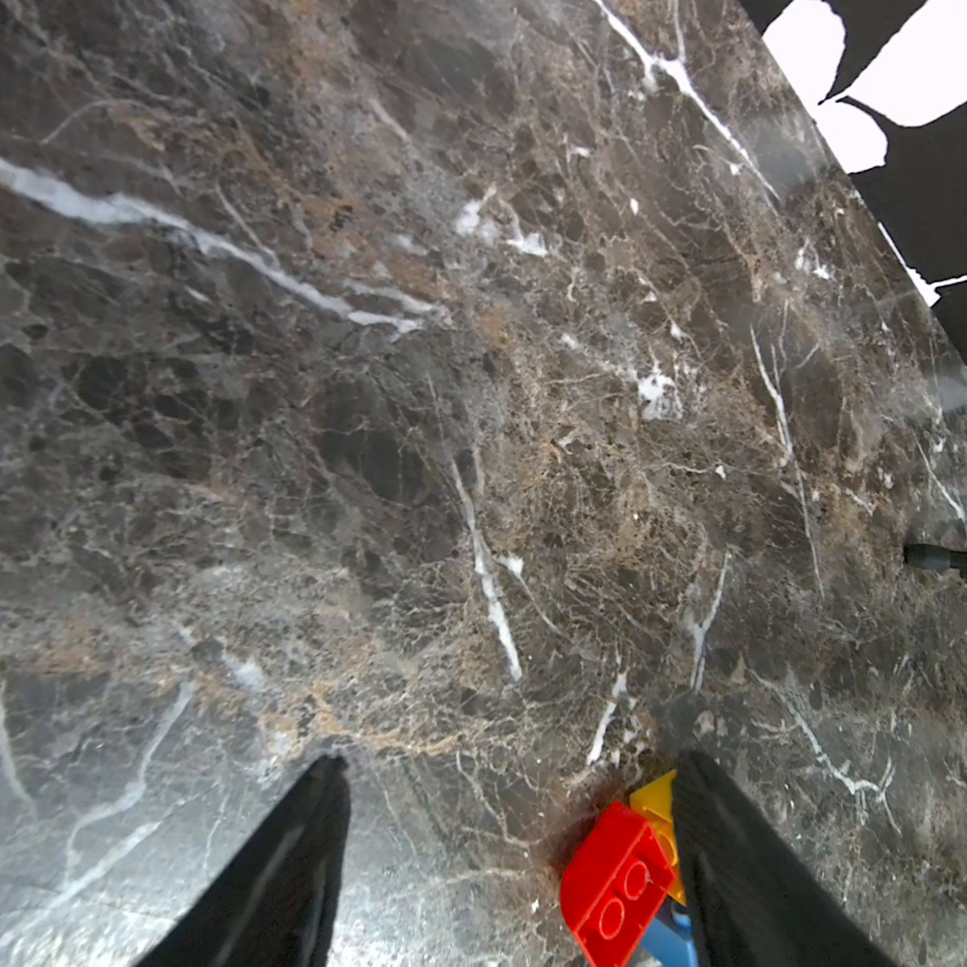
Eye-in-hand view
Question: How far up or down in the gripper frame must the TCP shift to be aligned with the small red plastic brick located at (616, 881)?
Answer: The gripper should go 5.6 inches down.

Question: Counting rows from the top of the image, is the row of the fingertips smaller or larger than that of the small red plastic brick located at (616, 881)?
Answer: The row number is smaller for the fingertips.

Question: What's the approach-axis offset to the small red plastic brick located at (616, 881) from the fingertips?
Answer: 2.3 inches along the approach axis.

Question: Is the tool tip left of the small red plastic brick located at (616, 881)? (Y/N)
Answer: Y.

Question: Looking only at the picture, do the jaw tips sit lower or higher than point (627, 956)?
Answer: The jaw tips are higher in the picture.

